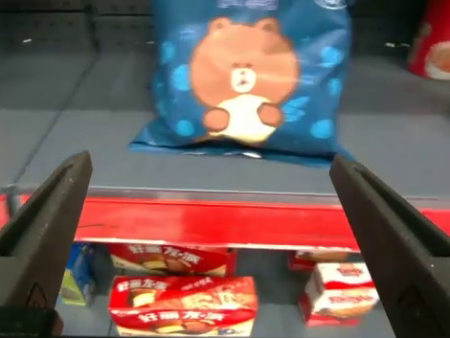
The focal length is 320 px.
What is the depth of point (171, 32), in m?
0.250
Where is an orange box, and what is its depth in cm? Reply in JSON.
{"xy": [161, 305], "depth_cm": 51.3}
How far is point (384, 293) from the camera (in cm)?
8.9
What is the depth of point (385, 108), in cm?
35.7
